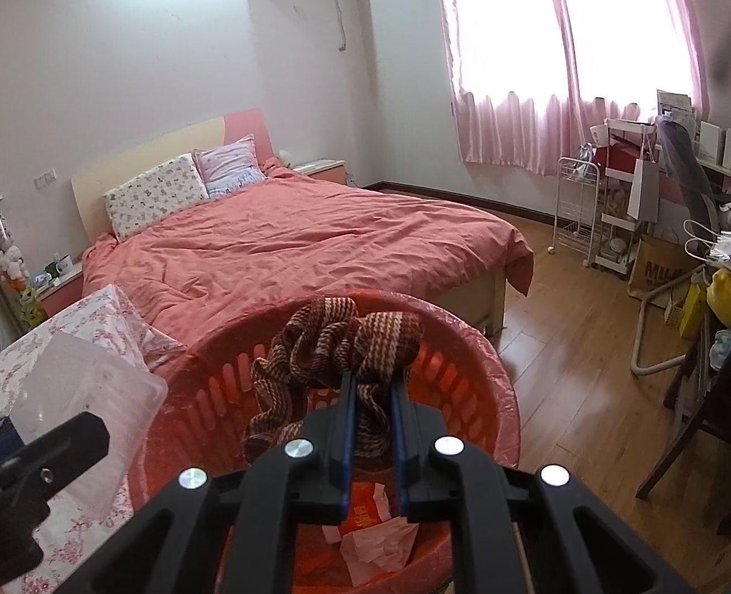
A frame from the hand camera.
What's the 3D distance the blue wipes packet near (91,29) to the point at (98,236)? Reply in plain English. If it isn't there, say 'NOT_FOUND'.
NOT_FOUND
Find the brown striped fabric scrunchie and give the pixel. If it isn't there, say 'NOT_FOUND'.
(331,348)
